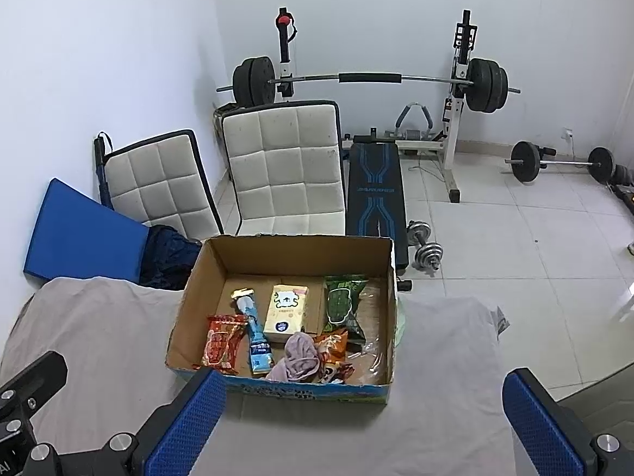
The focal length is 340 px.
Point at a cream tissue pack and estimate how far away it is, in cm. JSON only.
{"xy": [287, 314], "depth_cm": 53.7}
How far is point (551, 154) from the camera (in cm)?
212.9
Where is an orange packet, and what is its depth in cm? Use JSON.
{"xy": [331, 347], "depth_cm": 49.4}
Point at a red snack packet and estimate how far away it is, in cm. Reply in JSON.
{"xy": [222, 343], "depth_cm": 51.7}
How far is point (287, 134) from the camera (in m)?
1.003
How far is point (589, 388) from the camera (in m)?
0.606
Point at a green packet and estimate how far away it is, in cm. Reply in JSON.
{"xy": [342, 305], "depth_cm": 54.1}
